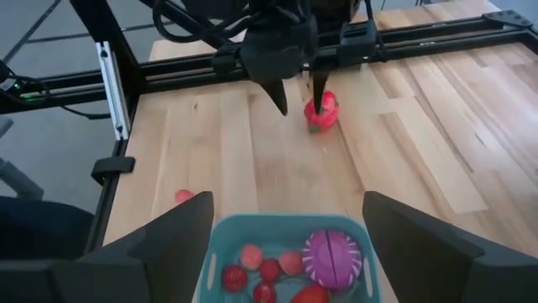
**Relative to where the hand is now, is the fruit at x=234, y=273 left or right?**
left

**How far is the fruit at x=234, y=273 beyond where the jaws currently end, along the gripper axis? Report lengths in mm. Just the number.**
123

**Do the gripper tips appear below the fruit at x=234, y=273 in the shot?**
no

